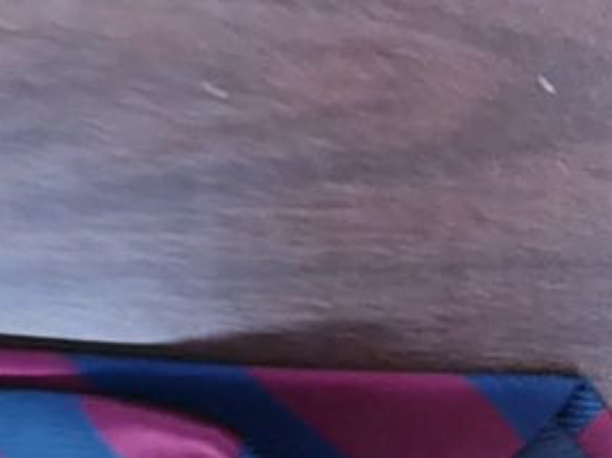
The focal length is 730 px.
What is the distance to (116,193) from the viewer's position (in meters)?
0.106

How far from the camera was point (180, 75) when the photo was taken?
0.103 m

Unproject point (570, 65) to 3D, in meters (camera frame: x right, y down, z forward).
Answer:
(0.038, -0.023, 0.098)

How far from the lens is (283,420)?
106 millimetres

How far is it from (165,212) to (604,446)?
0.077 metres

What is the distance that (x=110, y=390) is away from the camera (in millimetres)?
109

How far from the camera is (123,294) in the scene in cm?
10.9

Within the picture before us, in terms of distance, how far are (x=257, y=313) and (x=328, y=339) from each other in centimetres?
1.1

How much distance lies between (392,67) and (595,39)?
30 millimetres

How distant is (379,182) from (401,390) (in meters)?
0.030

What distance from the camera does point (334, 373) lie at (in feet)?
0.347

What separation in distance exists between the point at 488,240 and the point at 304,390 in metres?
0.035

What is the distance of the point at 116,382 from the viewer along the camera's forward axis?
0.109m

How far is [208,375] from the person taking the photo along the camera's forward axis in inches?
4.22

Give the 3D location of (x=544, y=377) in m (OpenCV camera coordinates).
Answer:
(0.036, 0.022, 0.104)

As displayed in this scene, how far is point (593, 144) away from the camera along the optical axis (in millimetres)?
99

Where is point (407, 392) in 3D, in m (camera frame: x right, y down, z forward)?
(0.015, 0.024, 0.104)

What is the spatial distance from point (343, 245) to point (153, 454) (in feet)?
0.139
